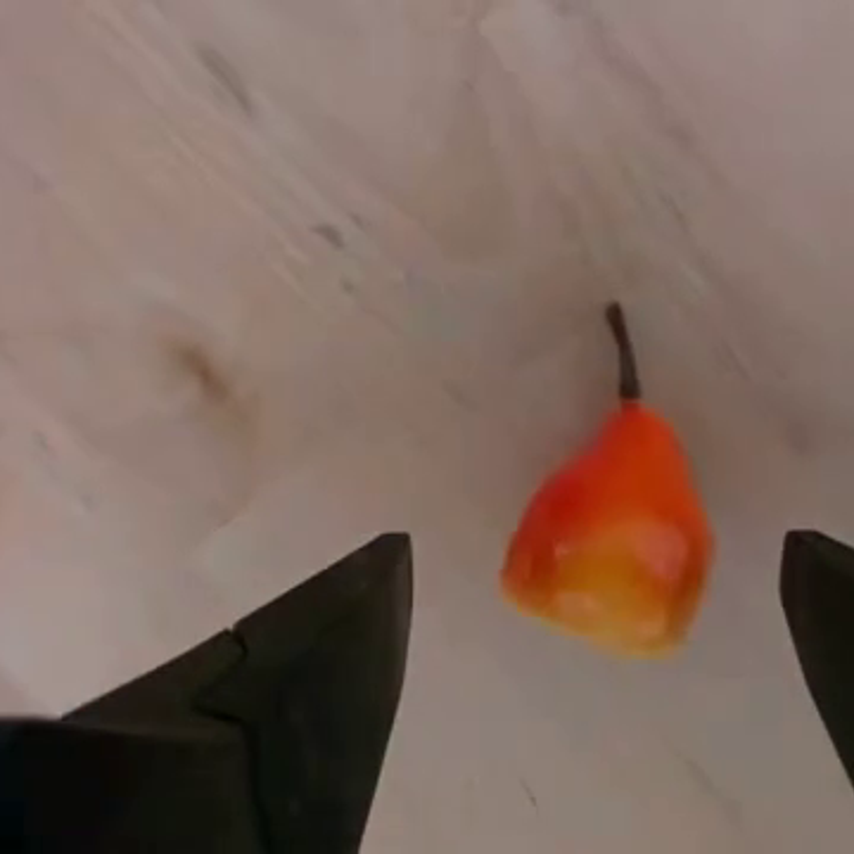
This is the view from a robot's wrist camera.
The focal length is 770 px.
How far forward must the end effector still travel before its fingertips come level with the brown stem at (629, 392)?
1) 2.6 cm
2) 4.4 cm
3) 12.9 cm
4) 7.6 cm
1

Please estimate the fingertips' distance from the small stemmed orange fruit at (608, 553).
0.4 cm

